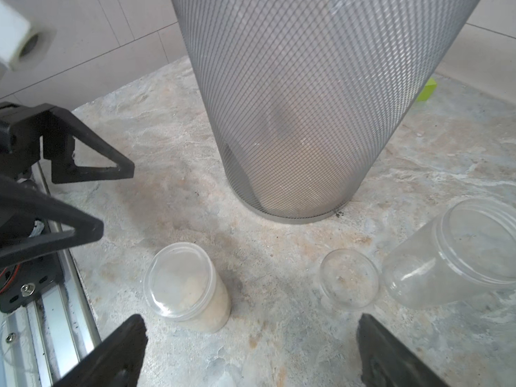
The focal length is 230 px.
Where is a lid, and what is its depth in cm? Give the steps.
Location: (179, 278)
Endpoints: (147, 270), (212, 291)
Span in pixels = sqrt((212 - 147)^2 + (291 - 270)^2) = 68 px
Physical span ≈ 5.7 cm
Distance = focal length * physical span / span in pixels = 230 * 5.7 / 68 = 19.3 cm
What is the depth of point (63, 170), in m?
0.23
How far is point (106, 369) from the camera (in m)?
0.07
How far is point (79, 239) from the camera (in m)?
0.16
